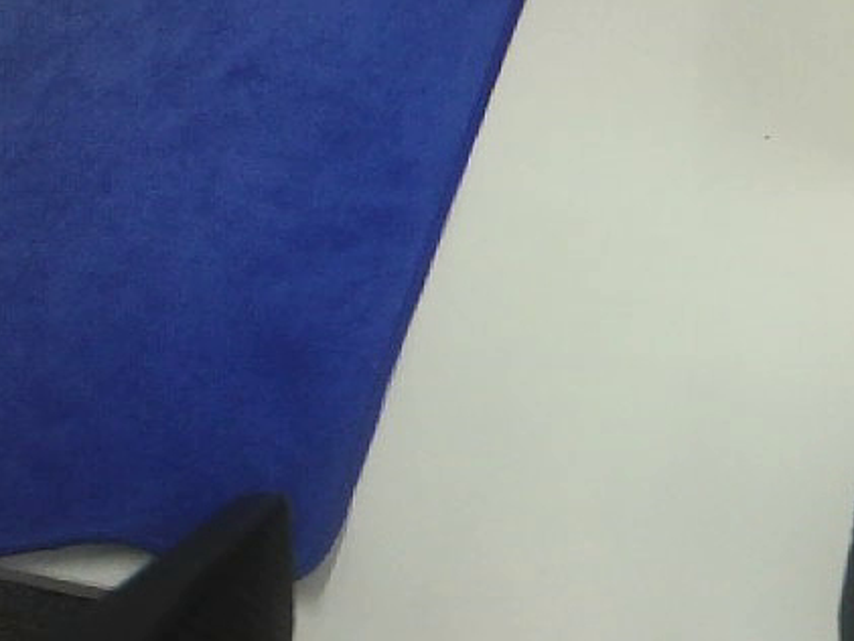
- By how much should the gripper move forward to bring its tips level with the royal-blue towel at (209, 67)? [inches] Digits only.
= 13.4
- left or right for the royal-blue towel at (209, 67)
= left
